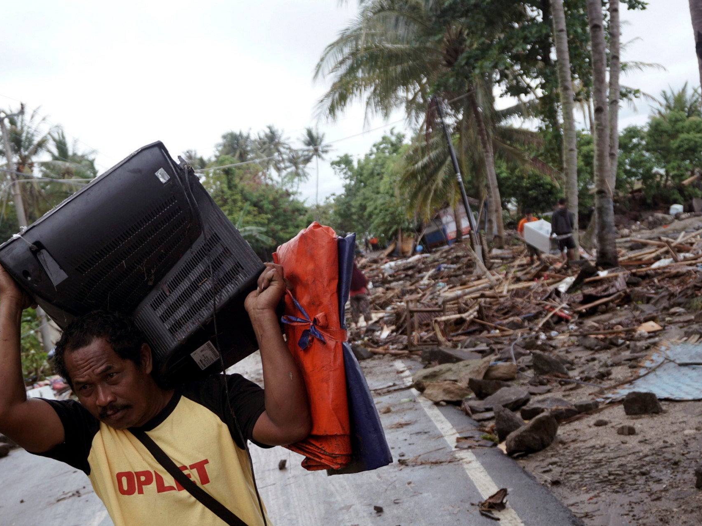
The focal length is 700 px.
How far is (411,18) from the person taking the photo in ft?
76.9

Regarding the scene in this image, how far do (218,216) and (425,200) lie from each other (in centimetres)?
2715

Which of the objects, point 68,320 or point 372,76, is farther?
point 372,76

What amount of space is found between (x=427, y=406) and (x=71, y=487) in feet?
12.0

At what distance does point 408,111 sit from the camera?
2649cm

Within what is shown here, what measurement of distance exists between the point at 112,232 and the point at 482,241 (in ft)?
71.7

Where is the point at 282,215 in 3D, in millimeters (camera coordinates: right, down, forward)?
(-4039, -2812, 41301)

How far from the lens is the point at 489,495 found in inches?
175

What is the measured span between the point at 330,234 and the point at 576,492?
2.96 meters

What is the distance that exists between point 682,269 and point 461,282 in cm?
718

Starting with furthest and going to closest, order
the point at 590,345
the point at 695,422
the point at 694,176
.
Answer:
the point at 694,176, the point at 590,345, the point at 695,422

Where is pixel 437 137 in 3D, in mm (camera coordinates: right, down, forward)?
(3571, -5200, 29017)

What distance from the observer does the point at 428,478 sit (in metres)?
5.04

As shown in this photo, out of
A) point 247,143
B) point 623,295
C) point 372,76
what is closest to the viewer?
point 623,295

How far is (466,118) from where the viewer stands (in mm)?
27442

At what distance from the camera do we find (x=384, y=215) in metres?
41.3

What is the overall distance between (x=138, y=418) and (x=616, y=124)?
1896 cm

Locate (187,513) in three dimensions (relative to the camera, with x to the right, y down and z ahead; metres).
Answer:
(-0.47, 0.72, 2.01)

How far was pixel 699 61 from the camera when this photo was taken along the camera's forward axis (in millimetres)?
10420

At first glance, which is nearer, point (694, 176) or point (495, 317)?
point (495, 317)

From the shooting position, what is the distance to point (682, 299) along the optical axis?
10943 millimetres

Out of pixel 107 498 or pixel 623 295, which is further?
pixel 623 295

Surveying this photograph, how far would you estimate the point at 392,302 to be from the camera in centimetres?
1884
